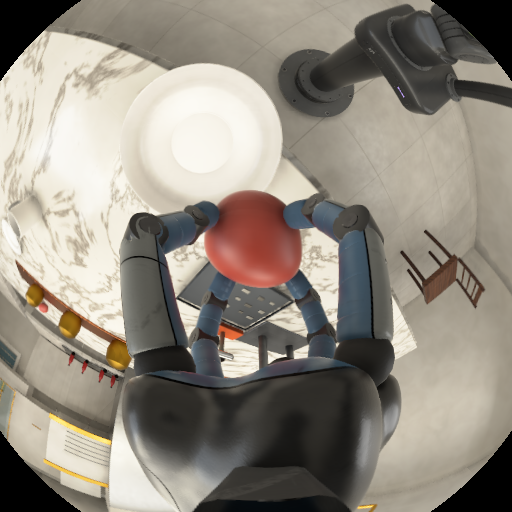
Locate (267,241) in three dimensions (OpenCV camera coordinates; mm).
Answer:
(7, -9, 114)

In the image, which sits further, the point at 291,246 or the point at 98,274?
the point at 98,274

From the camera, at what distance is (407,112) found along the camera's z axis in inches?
29.65

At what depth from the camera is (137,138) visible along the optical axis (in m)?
0.192

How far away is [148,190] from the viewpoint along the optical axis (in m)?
0.236

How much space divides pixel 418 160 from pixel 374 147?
1.649ft

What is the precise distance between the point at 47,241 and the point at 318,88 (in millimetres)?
1344

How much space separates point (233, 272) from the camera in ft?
0.404

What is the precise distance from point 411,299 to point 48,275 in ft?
12.604

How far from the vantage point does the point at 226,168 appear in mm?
253

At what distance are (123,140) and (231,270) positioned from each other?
238 mm

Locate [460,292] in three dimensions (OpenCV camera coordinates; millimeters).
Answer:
(3057, 546, 1532)

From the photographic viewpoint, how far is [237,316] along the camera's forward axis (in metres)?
0.486

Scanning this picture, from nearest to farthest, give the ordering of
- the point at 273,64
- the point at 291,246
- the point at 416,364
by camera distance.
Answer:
the point at 291,246 → the point at 273,64 → the point at 416,364

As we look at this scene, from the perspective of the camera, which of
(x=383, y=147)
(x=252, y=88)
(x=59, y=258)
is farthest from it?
(x=383, y=147)

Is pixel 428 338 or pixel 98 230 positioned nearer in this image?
pixel 98 230

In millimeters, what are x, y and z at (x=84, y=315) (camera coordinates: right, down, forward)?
(-789, 274, 569)

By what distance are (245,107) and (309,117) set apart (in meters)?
1.028

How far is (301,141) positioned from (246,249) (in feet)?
3.876

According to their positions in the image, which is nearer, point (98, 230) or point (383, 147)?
point (98, 230)

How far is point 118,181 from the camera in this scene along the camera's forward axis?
255mm

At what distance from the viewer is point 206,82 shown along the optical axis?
0.523ft

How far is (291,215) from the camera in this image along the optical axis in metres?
0.109
